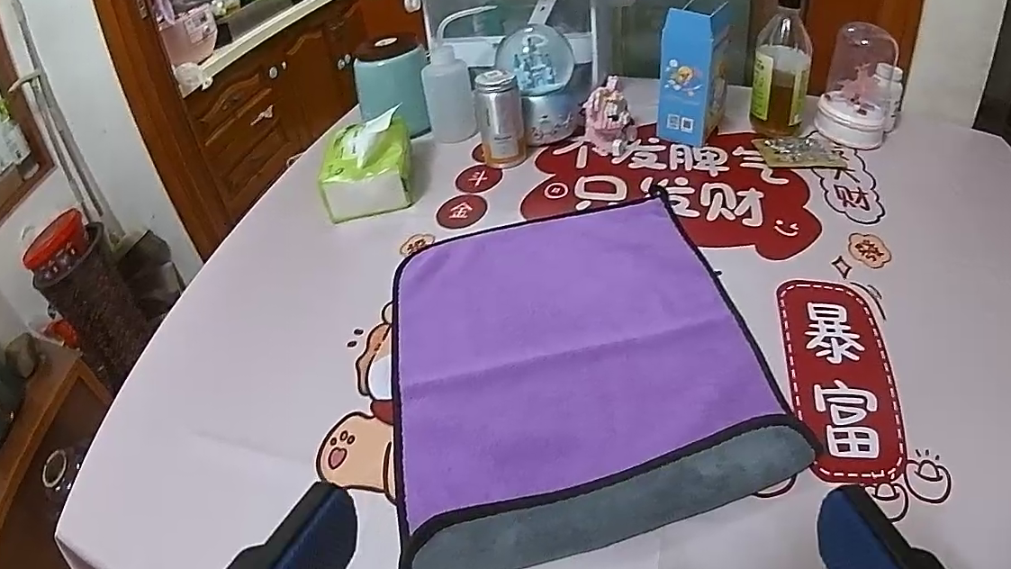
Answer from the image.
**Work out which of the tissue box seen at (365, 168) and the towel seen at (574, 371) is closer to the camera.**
The towel is nearer.

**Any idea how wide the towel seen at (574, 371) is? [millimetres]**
That'd be about 296 mm.

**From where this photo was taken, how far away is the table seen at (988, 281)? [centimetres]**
Approximately 49.2 cm.

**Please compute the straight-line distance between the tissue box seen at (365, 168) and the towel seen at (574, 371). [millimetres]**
I'd say 341 mm.

